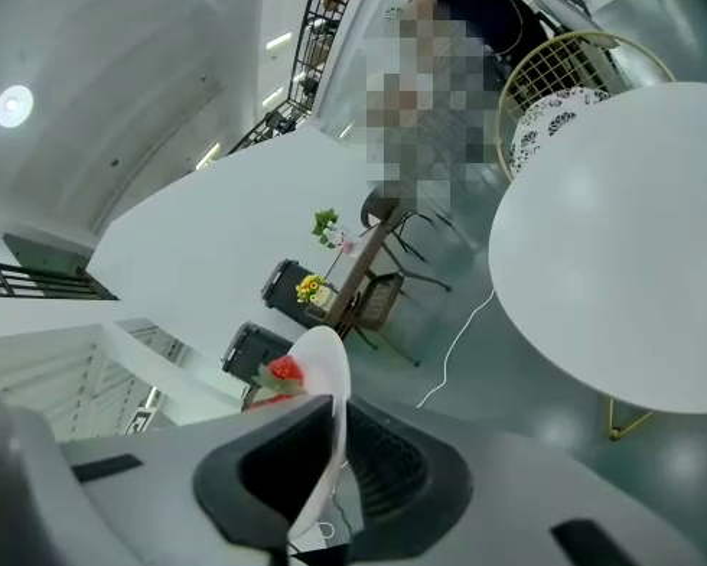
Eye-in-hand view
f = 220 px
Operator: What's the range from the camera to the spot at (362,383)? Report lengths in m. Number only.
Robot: 1.548
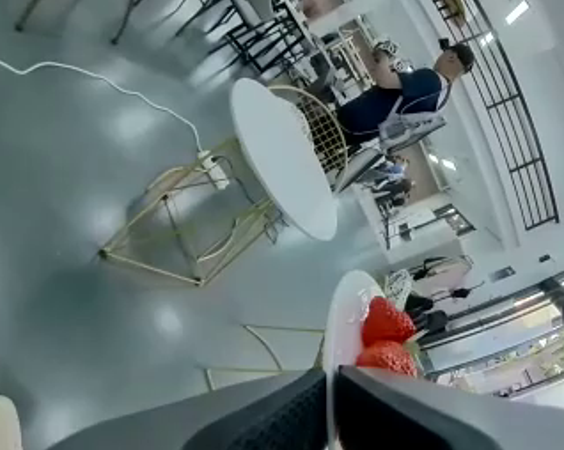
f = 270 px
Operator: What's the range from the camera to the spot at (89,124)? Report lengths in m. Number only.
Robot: 0.944
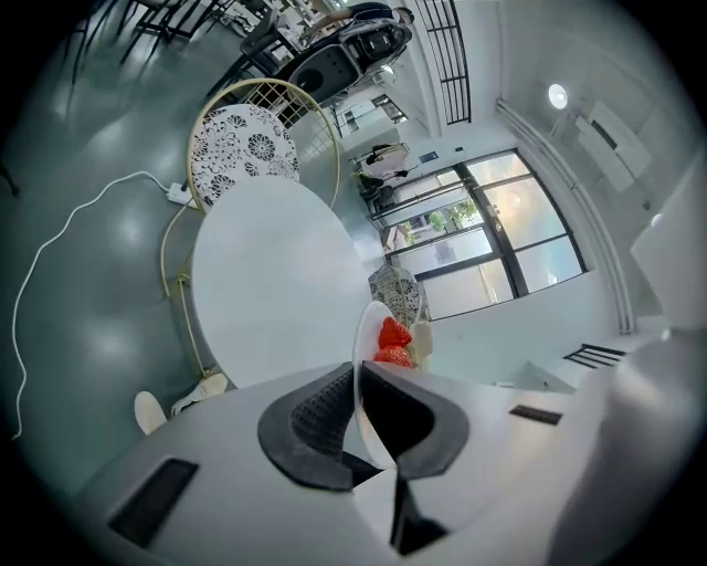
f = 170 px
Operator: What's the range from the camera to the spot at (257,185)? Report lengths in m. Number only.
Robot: 0.242
